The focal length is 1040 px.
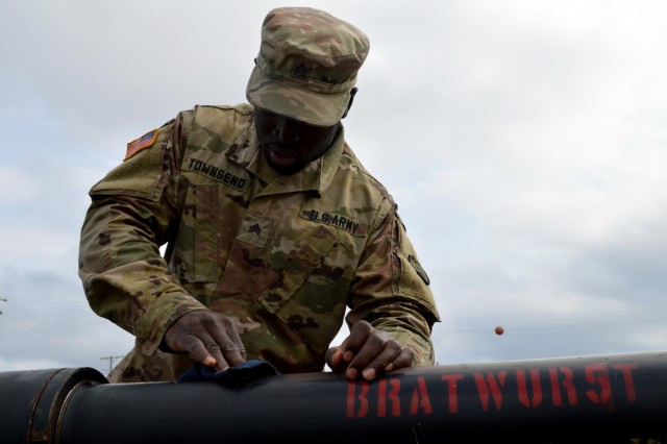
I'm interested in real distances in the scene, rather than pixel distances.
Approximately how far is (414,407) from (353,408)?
0.14 m

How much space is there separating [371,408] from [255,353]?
1650mm

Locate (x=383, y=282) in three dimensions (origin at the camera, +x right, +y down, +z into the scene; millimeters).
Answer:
(190, 234, 3979)

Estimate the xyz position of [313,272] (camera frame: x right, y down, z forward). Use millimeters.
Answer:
(-78, 195, 3984)

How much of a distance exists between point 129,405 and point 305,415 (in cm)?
43

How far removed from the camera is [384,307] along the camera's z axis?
3951 millimetres

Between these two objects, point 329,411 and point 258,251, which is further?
point 258,251

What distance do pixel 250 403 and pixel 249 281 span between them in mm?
1614

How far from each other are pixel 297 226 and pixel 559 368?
6.07 ft

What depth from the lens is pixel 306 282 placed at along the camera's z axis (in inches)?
157

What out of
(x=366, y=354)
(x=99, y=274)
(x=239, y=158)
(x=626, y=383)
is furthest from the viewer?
(x=239, y=158)

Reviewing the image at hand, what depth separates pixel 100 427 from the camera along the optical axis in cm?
242

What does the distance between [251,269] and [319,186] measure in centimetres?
41

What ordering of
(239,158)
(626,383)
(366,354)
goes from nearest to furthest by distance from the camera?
1. (626,383)
2. (366,354)
3. (239,158)

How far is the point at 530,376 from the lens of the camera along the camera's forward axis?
7.41ft

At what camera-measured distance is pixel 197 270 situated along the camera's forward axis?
3.96m

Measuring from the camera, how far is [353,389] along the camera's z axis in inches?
94.2

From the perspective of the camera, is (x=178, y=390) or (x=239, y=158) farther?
(x=239, y=158)

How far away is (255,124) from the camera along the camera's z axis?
3.89 m

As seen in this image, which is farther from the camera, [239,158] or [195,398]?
[239,158]

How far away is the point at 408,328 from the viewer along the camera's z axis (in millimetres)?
3768

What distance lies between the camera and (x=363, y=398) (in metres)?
2.35

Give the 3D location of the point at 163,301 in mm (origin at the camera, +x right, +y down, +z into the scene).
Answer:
(-527, 247, 3203)
